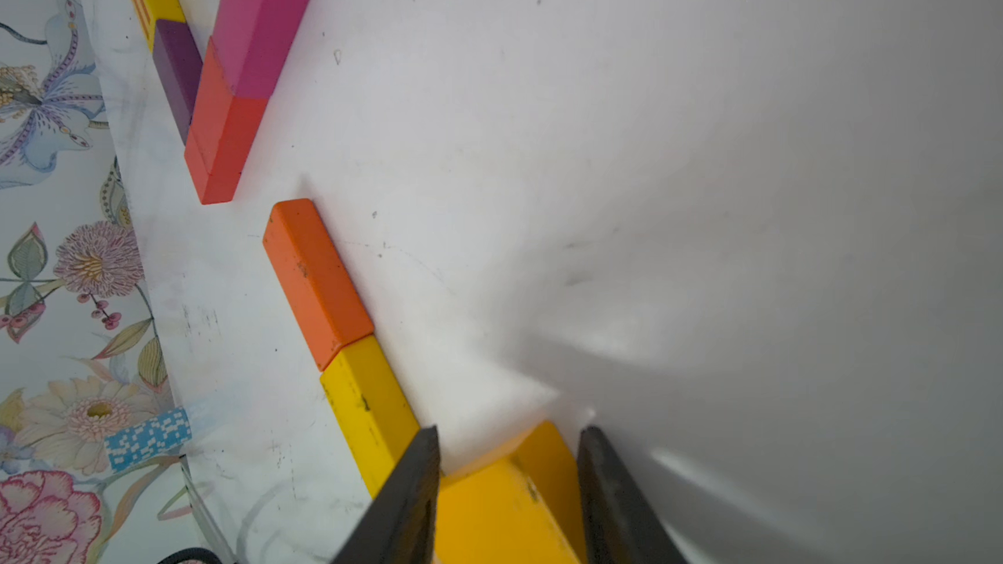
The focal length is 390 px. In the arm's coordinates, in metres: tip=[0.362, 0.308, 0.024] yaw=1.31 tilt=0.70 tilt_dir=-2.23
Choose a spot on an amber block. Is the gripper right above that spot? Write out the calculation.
Amber block: pixel (505, 519)
Where the gripper would land: (509, 455)
Offset right in the picture: about 0.000 m
Offset up in the picture: about -0.016 m
Picture right, in the arm's axes = (cos(yaw), sin(yaw)) = (cos(1.31), sin(1.31)) = (0.258, 0.966)
Picture up, in the arm's axes = (-sin(yaw), cos(yaw)) = (-0.966, 0.258)
Move = offset right * picture right + offset up * picture up = 0.000 * (0.258, 0.966) + (-0.016) * (-0.966, 0.258) = (0.015, -0.004) m
New position = tip + move = (0.362, 0.308) + (0.015, -0.004) = (0.377, 0.304) m
Distance to move = sqrt(0.015^2 + (-0.004)^2) = 0.016 m
Lined up (within 0.02 m)? 0.016 < 0.02, so yes
